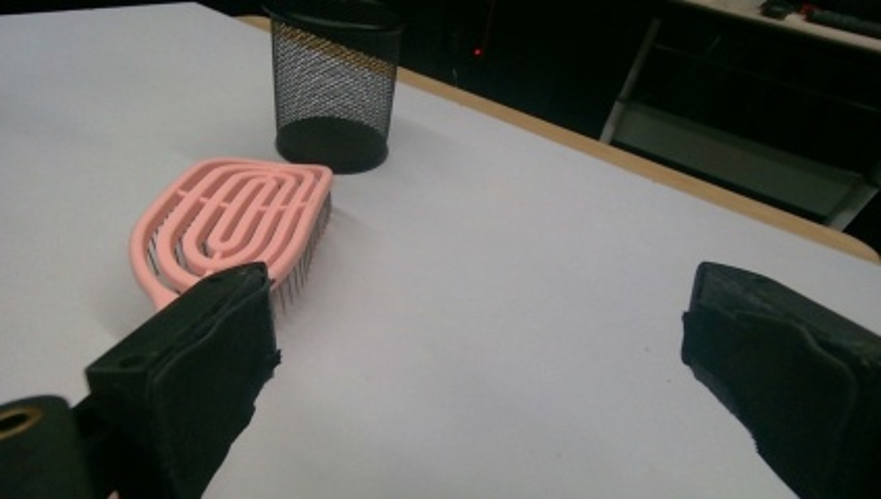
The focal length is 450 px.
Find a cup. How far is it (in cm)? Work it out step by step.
Location: (335, 86)
Edges: (275, 87), (393, 87)
Size in the image = 393 - 275 = 118 px
True size: about 7.7 cm
Depth = focal length * true size / size in the image = 450 * 7.7 / 118 = 29.4 cm
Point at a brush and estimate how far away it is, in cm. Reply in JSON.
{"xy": [235, 221], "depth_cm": 20.5}
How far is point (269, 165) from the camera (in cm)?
24.8
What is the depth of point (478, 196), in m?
0.325
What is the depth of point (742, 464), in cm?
18.7
